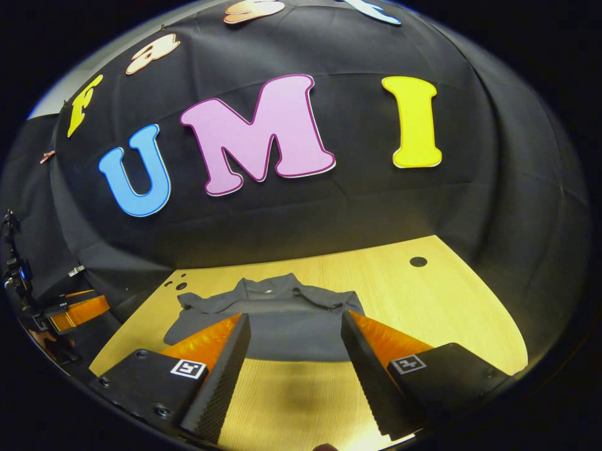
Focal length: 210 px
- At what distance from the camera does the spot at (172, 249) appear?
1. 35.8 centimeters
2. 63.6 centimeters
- 2. 63.6 centimeters
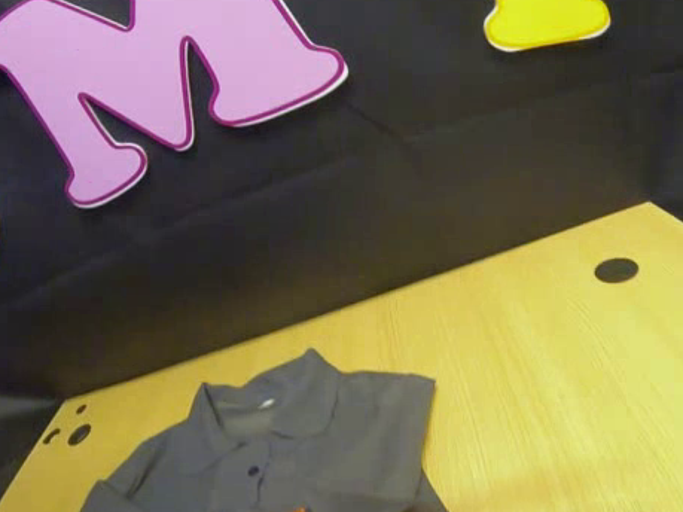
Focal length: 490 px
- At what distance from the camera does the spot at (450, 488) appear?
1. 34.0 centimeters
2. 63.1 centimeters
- 1. 34.0 centimeters
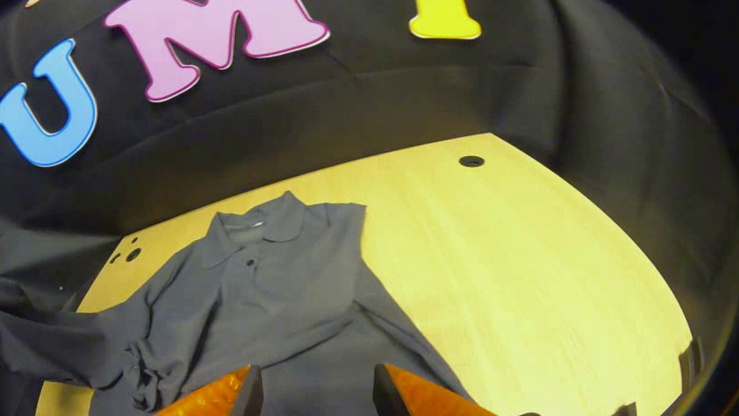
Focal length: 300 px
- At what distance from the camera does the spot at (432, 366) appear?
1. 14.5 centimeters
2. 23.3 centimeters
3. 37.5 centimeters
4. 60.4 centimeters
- 2. 23.3 centimeters
